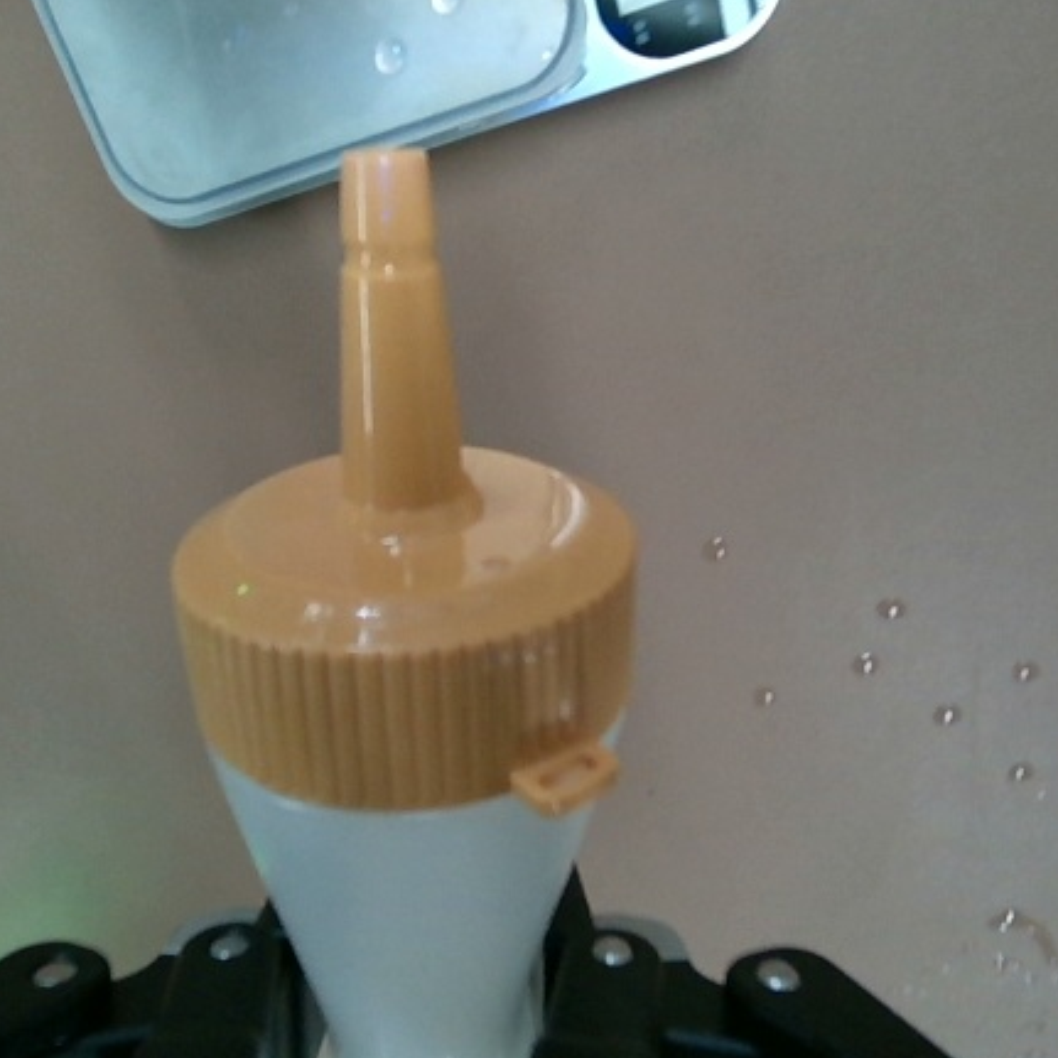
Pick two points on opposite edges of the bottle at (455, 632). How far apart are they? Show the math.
Actual size: about 4.7 cm
Opposite edges: (180, 632), (632, 632)
Size in the image = 632 - 180 = 452 px
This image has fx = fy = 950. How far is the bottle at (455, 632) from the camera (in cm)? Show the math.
Depth = focal length * actual size / size in the image = 950 * 4.7 / 452 = 9.9 cm
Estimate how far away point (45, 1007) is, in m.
0.10
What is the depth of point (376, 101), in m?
0.26
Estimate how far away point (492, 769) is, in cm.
9.6
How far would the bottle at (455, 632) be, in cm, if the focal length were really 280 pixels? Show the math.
Depth = focal length * actual size / size in the image = 280 * 4.7 / 452 = 2.9 cm
